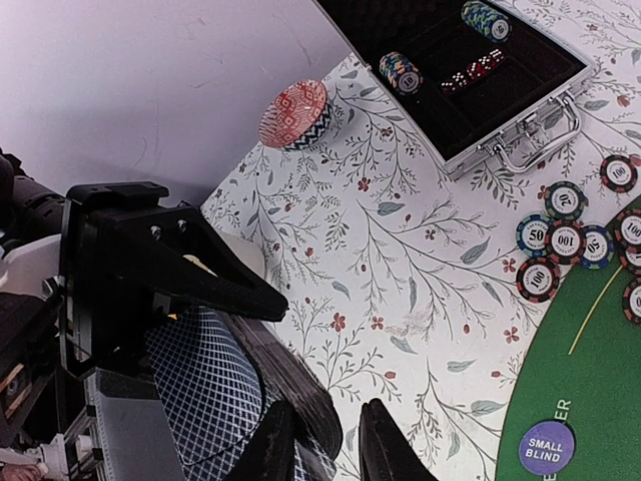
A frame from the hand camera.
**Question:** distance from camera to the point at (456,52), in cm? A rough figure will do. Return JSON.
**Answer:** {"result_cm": 37}

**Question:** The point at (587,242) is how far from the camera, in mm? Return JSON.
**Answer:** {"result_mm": 233}

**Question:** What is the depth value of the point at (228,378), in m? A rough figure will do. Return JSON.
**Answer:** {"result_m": 0.12}

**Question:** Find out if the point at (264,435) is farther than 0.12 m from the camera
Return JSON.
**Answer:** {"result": false}

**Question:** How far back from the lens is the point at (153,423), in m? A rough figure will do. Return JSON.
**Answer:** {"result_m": 0.48}

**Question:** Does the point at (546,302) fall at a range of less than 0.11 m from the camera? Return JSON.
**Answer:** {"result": false}

